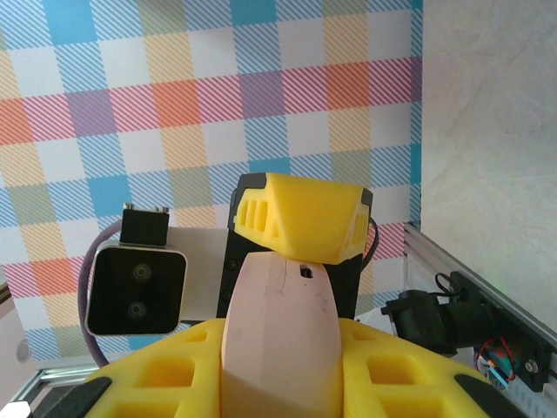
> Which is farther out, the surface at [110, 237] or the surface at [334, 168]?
the surface at [334, 168]
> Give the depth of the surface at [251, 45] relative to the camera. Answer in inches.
26.2 in
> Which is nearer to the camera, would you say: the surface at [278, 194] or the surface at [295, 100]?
the surface at [278, 194]
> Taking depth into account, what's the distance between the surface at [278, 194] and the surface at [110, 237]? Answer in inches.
4.0 in
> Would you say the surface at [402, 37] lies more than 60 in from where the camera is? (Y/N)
N
